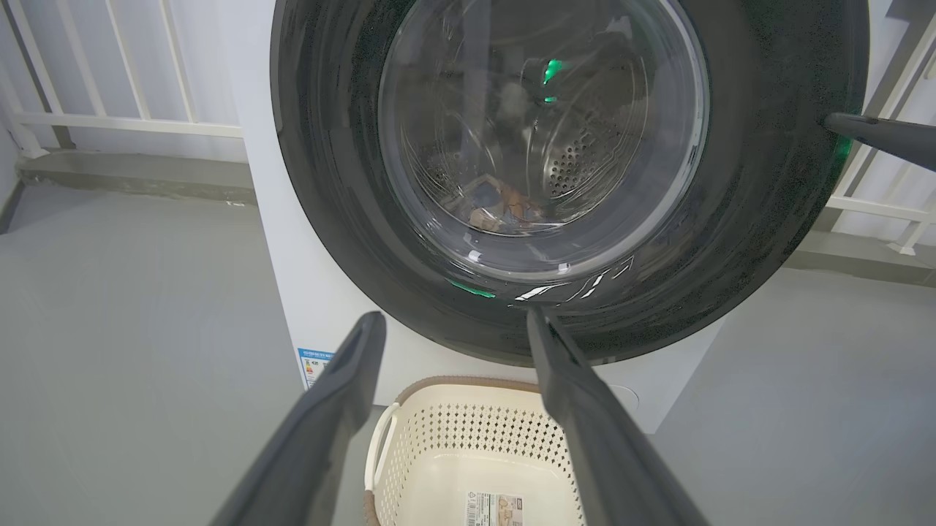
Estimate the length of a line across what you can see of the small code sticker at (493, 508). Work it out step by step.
Real size ≈ 7.4 cm
Edges: (466, 508), (523, 508)
Size in pixels = 523 - 466 = 57 px
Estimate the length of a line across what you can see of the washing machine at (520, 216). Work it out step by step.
Real size ≈ 53.9 cm
Edges: (261, 216), (816, 216)
Size in pixels = 816 - 261 = 555 px
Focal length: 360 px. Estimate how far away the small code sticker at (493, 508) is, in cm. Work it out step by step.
Depth = focal length * real size / size in pixels = 360 * 7.4 / 57 = 46.7 cm
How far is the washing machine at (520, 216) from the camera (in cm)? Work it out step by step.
Depth = focal length * real size / size in pixels = 360 * 53.9 / 555 = 35.0 cm
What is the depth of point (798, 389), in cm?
67.2
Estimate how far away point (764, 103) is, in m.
0.27
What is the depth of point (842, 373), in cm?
71.8
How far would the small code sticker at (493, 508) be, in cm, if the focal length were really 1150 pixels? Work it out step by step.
Depth = focal length * real size / size in pixels = 1150 * 7.4 / 57 = 149.3 cm
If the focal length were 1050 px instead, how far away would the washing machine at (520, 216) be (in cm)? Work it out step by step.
Depth = focal length * real size / size in pixels = 1050 * 53.9 / 555 = 102.0 cm
